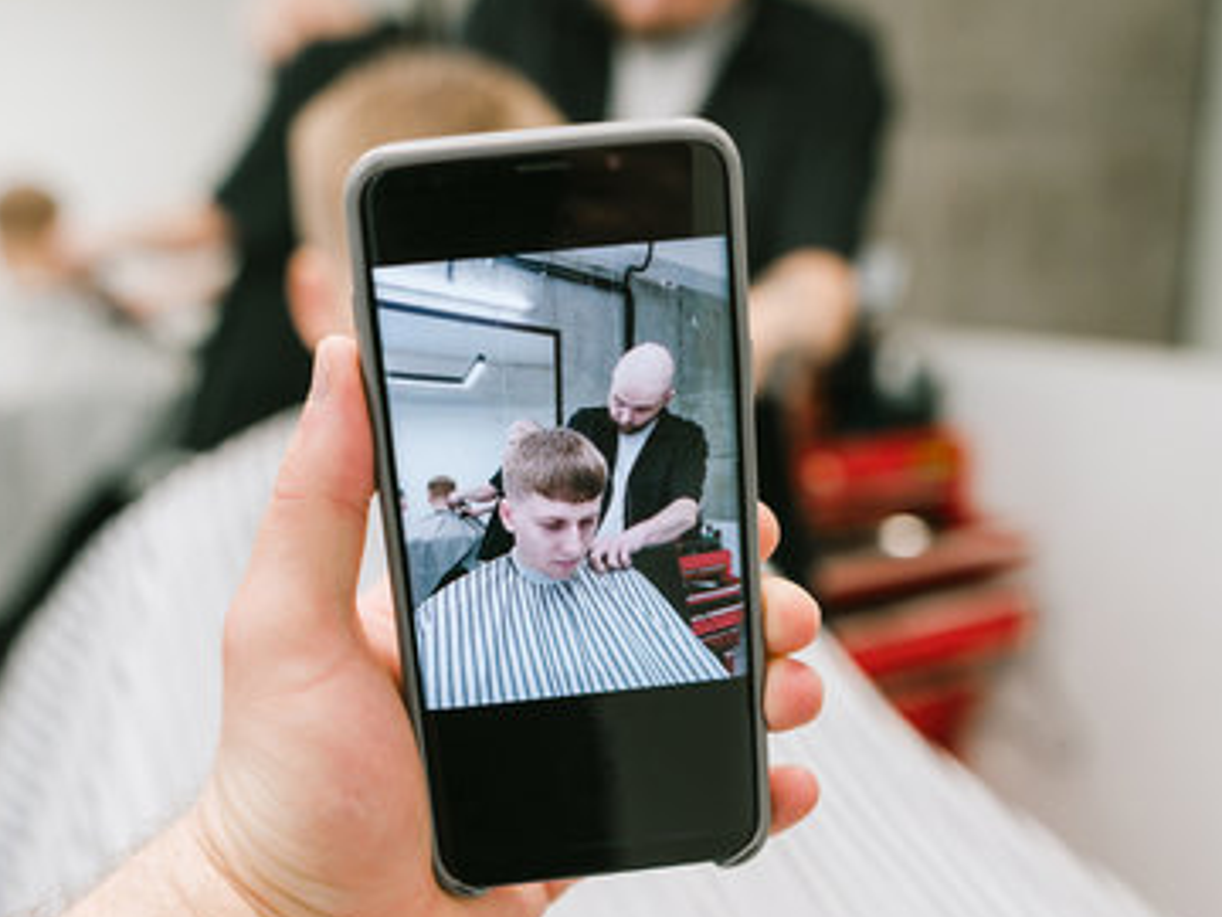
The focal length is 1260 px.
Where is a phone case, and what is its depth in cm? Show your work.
Location: (381, 405)
Opposite edges: (517, 134), (721, 860)
Span in pixels = √((721 - 517)² + (860 - 134)²) = 754 px
Real span ≈ 15.1 cm
Depth = focal length · real span / span in pixels = 1260 · 15.1 / 754 = 25.2 cm
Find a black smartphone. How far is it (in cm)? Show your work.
Location: (571, 494)
Opposite edges: (538, 134), (599, 867)
Span in pixels = √((599 - 538)² + (867 - 134)²) = 736 px
Real span ≈ 15.7 cm
Depth = focal length · real span / span in pixels = 1260 · 15.7 / 736 = 26.9 cm
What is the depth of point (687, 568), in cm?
27.7
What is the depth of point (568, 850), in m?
0.29
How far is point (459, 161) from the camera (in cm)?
25.4
